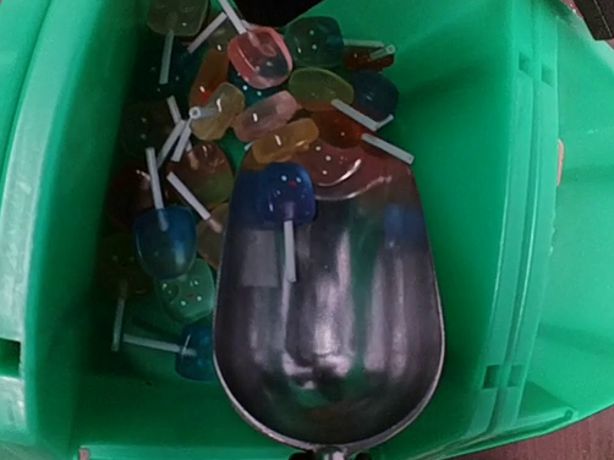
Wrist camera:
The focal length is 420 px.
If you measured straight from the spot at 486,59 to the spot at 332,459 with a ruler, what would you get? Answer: 11.2 centimetres
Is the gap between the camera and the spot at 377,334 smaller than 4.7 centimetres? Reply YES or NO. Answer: NO
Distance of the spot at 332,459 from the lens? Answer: 7.5 centimetres
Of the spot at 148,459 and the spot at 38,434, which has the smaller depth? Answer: The spot at 38,434
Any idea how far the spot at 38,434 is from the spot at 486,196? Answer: 12.0 centimetres
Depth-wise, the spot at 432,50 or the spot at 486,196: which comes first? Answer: The spot at 486,196
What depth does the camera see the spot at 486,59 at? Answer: 10.7 centimetres
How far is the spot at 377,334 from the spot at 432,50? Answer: 10.1 centimetres
